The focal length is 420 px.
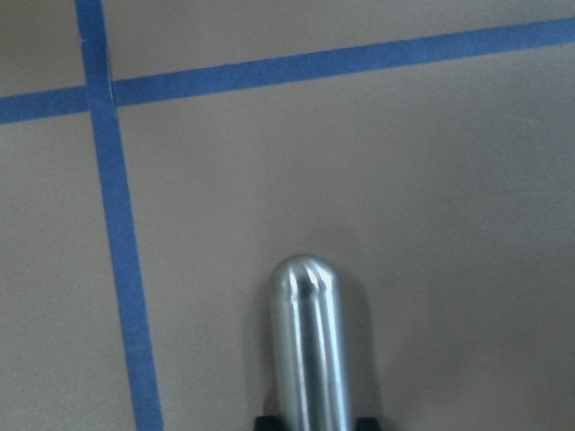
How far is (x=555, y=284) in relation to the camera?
158 millimetres

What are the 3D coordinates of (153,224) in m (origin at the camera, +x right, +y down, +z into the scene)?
(-0.050, 0.002, 0.154)

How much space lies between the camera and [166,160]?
155 mm

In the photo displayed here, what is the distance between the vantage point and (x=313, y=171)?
0.16 metres

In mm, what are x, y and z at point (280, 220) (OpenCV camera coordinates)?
(-3, 1, 155)

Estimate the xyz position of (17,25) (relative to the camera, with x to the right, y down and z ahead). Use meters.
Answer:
(-0.100, -0.072, 0.154)

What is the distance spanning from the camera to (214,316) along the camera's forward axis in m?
0.15

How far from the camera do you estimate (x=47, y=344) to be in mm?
153

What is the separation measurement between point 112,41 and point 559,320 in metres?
0.20

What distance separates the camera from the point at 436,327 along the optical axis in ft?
0.51

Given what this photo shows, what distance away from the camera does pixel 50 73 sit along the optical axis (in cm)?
15.4

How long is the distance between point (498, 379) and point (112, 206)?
158mm

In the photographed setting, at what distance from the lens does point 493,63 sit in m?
0.16

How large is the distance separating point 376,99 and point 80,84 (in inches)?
4.34

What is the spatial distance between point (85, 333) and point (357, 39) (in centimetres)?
14.9

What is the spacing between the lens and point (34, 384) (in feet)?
0.50

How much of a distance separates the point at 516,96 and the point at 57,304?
0.19m

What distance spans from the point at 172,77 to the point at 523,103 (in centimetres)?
13.2
